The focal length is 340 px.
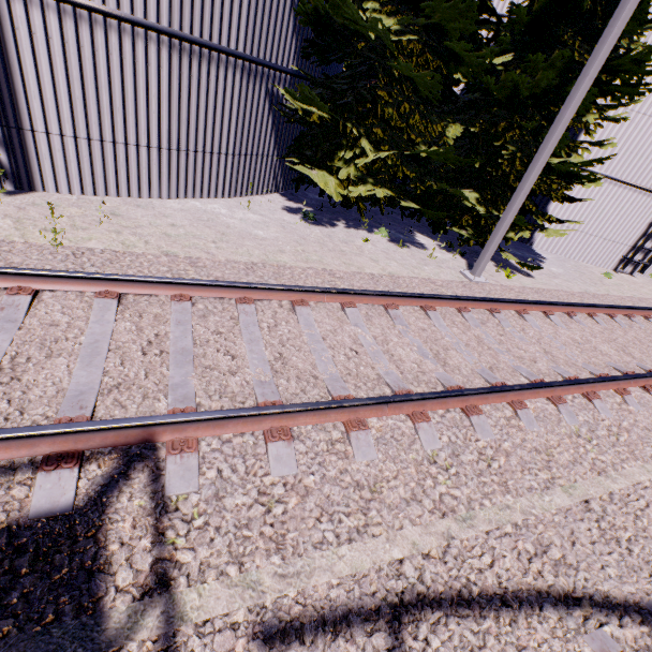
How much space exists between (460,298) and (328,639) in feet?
17.0

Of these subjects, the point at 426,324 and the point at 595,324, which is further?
the point at 595,324

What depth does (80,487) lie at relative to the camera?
2395 mm

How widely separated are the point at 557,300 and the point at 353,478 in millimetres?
7428

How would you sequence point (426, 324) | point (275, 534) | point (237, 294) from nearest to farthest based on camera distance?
point (275, 534), point (237, 294), point (426, 324)

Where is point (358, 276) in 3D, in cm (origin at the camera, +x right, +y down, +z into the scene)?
(62, -94, 641)

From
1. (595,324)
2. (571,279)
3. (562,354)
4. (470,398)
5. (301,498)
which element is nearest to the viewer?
(301,498)

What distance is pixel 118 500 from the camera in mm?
2412

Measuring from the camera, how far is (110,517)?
2333 millimetres

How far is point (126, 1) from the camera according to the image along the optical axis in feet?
16.9

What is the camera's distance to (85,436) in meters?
2.52

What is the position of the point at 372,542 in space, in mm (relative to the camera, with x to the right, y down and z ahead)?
(371, 1706, 2737)

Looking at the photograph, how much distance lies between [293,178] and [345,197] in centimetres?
155

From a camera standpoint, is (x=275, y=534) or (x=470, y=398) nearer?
(x=275, y=534)

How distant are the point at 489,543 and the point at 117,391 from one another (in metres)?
3.45

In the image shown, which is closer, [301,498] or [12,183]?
[301,498]

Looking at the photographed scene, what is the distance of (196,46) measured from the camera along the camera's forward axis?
19.7 ft

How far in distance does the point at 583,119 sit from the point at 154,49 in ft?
30.8

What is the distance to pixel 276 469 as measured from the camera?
285 centimetres

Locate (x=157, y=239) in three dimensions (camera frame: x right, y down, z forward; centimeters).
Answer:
(-280, -144, 570)

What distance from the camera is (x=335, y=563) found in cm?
255

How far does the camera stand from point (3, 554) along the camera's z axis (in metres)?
2.06

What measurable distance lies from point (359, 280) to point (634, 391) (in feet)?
15.5
